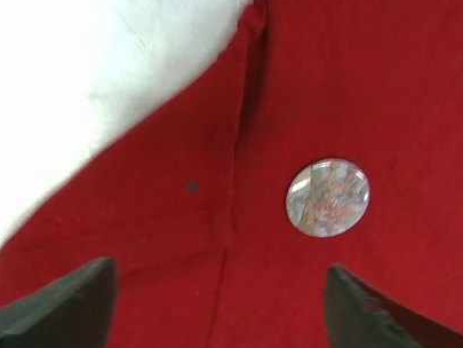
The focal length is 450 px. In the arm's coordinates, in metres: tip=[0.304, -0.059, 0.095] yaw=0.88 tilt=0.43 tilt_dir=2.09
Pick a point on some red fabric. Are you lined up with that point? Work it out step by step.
Red fabric: at (437, 65)
Going straight down, the gripper lands at: (200, 184)
Gap right in the picture ≈ 0.110 m
Gap up in the picture ≈ 0.052 m
Picture right, in the arm's axes = (cos(yaw), sin(yaw)) = (cos(0.88), sin(0.88)) = (0.637, 0.771)
Picture up, in the arm's axes = (-sin(yaw), cos(yaw)) = (-0.771, 0.637)
Move = gap right × picture right + gap up × picture up = 0.110 × (0.637, 0.771) + 0.052 × (-0.771, 0.637) = (0.030, 0.118) m
Goal = tip + move = (0.304, -0.059) + (0.030, 0.118) = (0.334, 0.059) m
Distance to move = √(0.030² + 0.118²) = 0.122 m
Lined up (within 0.02 m)? 0.122 ≥ 0.02, so no
